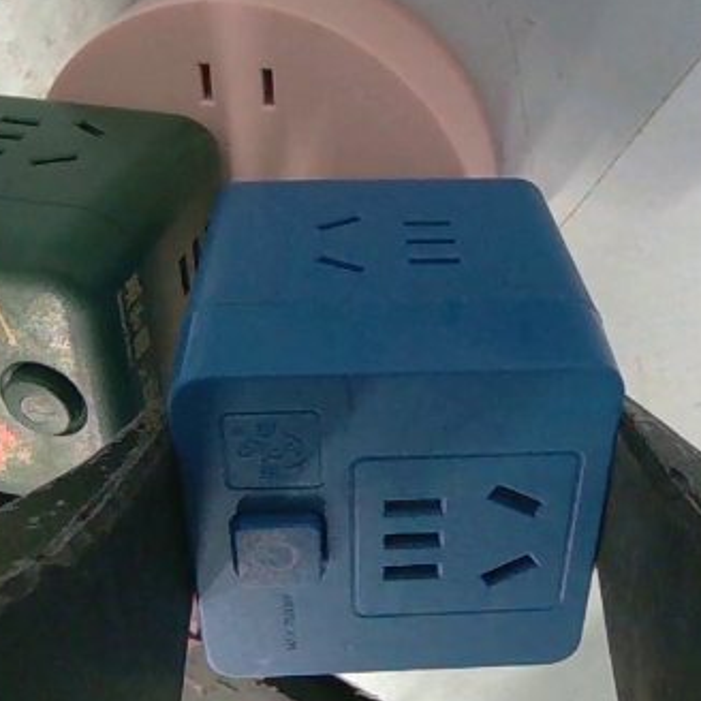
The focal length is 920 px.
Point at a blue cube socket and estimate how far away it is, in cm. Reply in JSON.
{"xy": [398, 392], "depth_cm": 11.5}
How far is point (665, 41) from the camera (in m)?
0.188
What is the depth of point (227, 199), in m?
0.154
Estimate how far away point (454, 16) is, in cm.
19.4
